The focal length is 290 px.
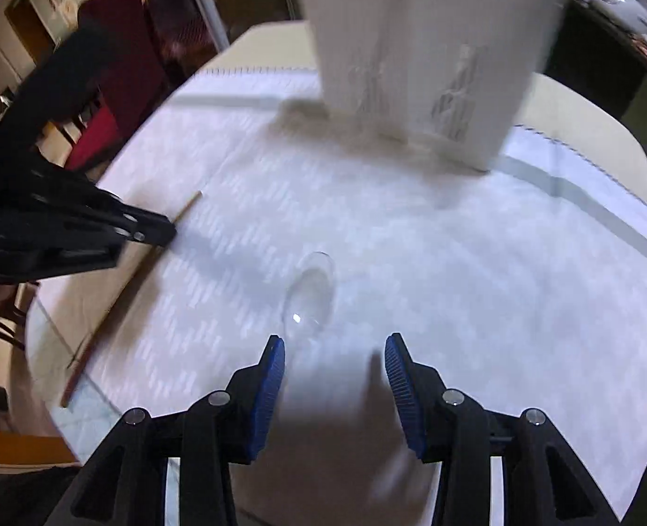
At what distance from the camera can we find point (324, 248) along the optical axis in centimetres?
17.3

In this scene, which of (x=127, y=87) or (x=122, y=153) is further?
(x=127, y=87)

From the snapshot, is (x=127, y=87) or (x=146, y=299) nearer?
(x=146, y=299)

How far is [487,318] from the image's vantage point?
142mm

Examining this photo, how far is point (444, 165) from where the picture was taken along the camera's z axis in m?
0.185

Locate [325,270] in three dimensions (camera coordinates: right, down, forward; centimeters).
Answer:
(0.1, 0.4, 16.8)

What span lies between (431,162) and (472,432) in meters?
0.178

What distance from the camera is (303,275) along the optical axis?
16.9 cm

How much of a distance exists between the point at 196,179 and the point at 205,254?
74 millimetres

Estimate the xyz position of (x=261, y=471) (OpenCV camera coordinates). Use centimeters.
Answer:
(-3.6, 11.5, 12.7)

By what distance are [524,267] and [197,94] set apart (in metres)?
0.368

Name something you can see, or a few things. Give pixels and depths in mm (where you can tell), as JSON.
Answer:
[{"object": "white slotted utensil holder", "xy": [427, 54], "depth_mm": 117}, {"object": "chopstick", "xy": [113, 311], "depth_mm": 181}, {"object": "dark counter", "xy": [595, 42]}, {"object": "clear plastic spoon", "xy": [310, 293]}]

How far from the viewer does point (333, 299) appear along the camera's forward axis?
0.160 meters

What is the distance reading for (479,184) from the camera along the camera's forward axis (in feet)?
0.577

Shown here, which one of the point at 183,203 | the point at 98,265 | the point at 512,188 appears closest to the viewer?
the point at 98,265

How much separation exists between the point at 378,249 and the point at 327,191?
0.054 m

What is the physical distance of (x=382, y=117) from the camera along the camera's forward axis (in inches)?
7.12

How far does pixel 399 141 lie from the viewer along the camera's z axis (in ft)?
0.650
